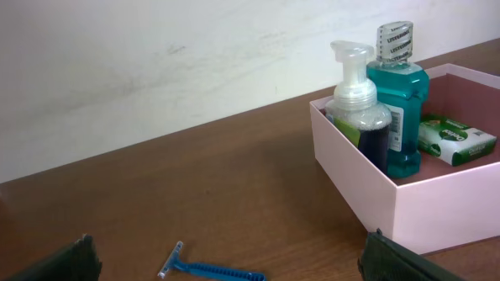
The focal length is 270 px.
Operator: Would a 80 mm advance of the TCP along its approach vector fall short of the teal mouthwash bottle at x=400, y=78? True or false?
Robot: True
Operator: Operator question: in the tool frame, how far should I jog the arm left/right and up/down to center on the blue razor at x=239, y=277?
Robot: 0.8 cm to the right / 15.9 cm down
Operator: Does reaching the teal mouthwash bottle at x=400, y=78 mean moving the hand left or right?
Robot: Right
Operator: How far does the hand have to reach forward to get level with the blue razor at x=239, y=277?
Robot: 11.8 cm
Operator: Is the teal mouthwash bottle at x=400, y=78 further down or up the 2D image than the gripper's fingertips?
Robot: Up
